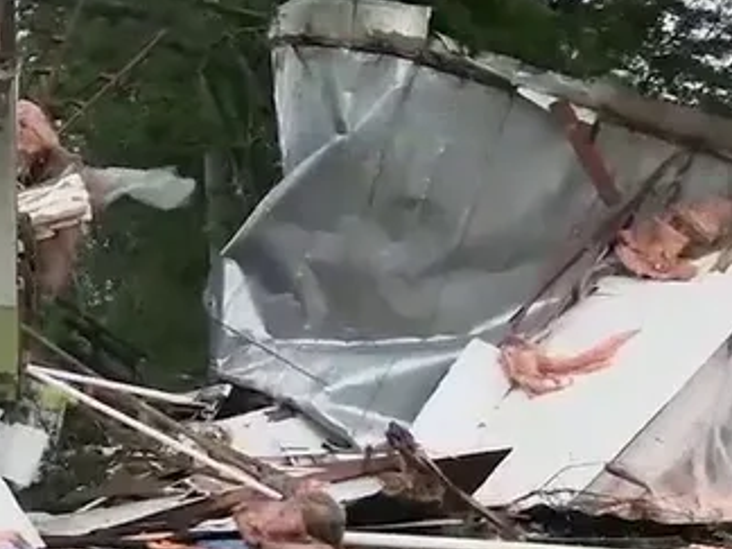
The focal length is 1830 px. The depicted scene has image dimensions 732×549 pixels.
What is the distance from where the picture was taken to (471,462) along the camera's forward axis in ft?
39.5

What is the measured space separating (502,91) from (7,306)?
490cm

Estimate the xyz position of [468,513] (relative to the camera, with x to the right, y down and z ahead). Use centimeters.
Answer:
(63, 150, 1161)

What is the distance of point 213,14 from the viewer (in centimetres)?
1738

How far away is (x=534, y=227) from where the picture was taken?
47.9ft

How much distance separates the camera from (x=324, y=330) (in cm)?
1593

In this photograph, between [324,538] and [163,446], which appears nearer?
[324,538]

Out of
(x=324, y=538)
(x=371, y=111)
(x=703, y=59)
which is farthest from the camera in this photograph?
(x=703, y=59)

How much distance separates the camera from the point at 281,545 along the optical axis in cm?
1041

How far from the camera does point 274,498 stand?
10930mm

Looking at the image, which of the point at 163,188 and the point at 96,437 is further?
the point at 163,188

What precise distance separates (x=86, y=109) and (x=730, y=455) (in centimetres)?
722

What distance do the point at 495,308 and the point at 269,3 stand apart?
396cm

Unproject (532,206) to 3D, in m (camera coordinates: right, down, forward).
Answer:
(1.26, -0.52, 14.62)

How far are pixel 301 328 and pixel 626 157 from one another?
10.8 feet

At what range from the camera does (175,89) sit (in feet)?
64.3

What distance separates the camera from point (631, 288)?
13.9 m

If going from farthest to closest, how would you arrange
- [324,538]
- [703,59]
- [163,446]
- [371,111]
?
[703,59]
[371,111]
[163,446]
[324,538]

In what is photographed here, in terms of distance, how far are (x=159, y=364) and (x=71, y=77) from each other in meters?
4.33

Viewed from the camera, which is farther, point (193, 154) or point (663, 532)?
point (193, 154)

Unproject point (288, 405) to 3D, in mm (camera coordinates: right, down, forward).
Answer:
(-654, 1104, 15518)

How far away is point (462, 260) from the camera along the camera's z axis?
1499 centimetres

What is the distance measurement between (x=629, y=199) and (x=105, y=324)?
31.5 feet
